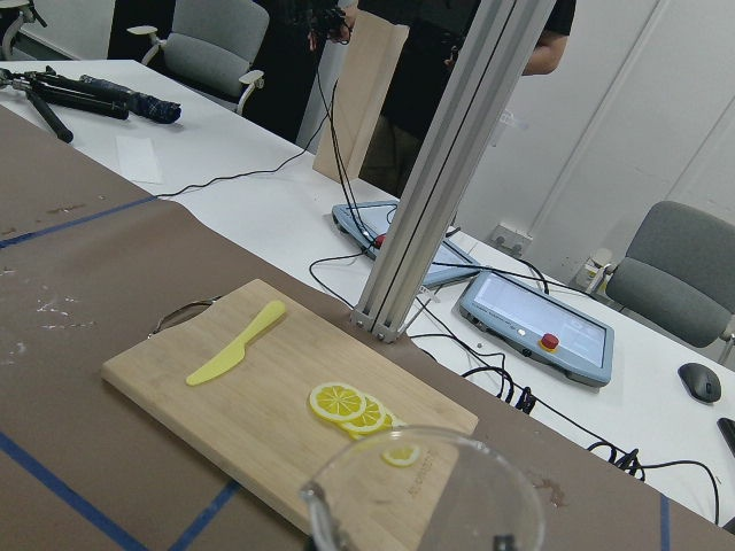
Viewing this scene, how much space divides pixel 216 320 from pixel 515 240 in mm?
2135

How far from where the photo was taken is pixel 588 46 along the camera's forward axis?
2.146 metres

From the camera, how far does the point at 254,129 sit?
4.859 ft

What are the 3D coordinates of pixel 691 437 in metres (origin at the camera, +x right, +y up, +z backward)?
(0.569, -0.290, -0.933)

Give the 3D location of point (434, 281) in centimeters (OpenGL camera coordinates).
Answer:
(12.8, -1.6, -103.8)

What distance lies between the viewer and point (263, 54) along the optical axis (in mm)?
2563

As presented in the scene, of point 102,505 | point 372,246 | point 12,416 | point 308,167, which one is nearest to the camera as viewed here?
point 102,505

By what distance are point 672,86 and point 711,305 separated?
0.873 metres

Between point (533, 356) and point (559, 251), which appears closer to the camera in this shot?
point (533, 356)

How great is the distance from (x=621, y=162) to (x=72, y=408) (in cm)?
230.9

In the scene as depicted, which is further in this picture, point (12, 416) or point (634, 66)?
point (634, 66)

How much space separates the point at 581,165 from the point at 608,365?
1572 millimetres

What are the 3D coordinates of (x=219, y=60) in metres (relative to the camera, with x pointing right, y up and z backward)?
(-0.707, 1.014, -2.518)

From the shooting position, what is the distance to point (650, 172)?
2.228 metres

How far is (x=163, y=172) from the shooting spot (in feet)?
3.606

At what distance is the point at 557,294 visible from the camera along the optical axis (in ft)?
3.982

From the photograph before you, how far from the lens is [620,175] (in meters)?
2.279

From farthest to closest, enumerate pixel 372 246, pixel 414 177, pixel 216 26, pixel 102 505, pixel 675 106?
pixel 216 26 > pixel 675 106 > pixel 372 246 > pixel 414 177 > pixel 102 505

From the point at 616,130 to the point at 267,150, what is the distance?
1.569 metres

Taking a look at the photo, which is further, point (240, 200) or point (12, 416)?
point (240, 200)

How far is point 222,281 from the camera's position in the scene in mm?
689

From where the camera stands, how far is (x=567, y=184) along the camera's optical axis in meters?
2.381

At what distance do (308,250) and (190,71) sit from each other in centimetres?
192.2
